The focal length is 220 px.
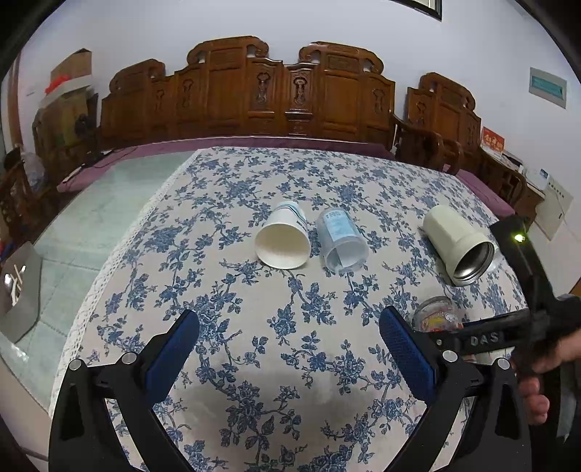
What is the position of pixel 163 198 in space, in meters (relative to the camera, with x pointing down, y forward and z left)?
(-0.105, 0.418, 0.274)

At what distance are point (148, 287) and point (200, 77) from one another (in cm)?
139.1

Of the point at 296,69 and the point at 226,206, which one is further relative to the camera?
the point at 296,69

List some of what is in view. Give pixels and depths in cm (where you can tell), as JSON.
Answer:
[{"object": "paper cup", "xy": [283, 239], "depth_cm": 27.5}, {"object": "carved wooden bench", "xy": [250, 94], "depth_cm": 108.7}, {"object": "tabletop", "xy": [232, 363], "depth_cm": 19.6}, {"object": "cream flask", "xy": [457, 242], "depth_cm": 26.1}, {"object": "clear plastic cup", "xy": [341, 241]}]

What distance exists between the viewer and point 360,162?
629mm

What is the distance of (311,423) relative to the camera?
156 millimetres

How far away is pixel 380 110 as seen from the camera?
3.644ft

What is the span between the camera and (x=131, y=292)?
241 millimetres

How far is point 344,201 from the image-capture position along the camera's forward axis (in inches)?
17.24

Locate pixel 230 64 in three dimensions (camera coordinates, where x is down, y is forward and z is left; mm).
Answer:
(-1101, 980, 362)

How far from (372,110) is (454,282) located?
1246 mm

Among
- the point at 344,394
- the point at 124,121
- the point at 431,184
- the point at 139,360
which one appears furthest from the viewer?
the point at 124,121

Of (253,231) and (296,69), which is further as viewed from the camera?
(296,69)

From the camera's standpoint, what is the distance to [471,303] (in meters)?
0.257

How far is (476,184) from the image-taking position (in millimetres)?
967

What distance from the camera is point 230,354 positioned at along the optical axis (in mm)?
203

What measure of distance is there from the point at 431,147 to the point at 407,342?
3.259ft

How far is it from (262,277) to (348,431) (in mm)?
208
